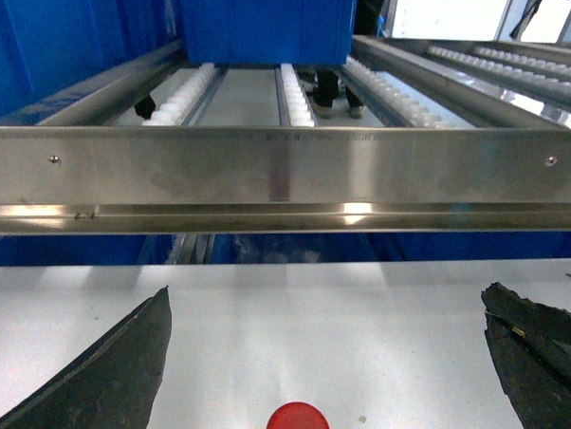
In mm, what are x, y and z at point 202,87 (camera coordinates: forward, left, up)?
(603, 129, 196)

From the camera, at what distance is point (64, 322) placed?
1.192 feet

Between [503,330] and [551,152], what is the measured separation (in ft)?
0.960

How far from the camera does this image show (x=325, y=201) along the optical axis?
33.1 cm

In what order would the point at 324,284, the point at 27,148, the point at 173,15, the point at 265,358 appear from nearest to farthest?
the point at 27,148 → the point at 265,358 → the point at 324,284 → the point at 173,15

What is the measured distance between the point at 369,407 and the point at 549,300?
0.241m

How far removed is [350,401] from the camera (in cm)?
30.5

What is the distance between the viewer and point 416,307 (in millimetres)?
384

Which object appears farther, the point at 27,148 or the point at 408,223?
the point at 408,223

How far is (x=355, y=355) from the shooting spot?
33.9cm

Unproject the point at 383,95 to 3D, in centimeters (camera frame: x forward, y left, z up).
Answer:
(57.9, -14.7, 17.9)

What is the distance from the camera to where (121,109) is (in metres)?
0.490

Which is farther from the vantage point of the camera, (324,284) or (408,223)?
(324,284)

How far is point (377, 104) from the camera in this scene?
58.9 centimetres

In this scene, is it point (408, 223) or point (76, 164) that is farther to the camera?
point (408, 223)

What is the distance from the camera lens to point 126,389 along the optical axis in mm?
81

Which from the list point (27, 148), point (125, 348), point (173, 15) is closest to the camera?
point (125, 348)

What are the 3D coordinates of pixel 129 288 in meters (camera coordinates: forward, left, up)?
(0.397, 0.161, -0.076)

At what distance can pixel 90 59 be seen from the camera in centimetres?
54.5

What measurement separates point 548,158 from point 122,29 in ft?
2.157

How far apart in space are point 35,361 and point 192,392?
0.143 meters

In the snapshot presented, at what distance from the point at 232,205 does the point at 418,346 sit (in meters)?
0.214

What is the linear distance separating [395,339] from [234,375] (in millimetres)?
150
